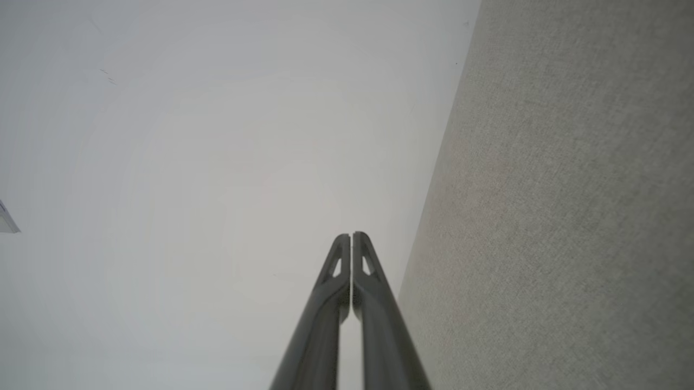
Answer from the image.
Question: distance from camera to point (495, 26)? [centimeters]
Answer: 27cm

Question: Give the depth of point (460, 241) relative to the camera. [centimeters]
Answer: 30cm

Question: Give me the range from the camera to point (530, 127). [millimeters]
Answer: 200mm

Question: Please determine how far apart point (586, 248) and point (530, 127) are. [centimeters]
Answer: 10cm

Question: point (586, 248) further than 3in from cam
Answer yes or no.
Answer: Yes

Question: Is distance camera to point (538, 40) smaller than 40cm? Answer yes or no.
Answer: Yes

